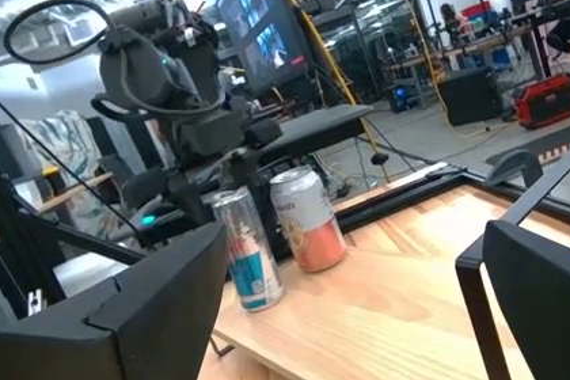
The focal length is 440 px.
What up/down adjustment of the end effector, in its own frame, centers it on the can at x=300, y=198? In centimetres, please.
16.8 cm down.

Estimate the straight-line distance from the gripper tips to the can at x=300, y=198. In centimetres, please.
41.2 cm.

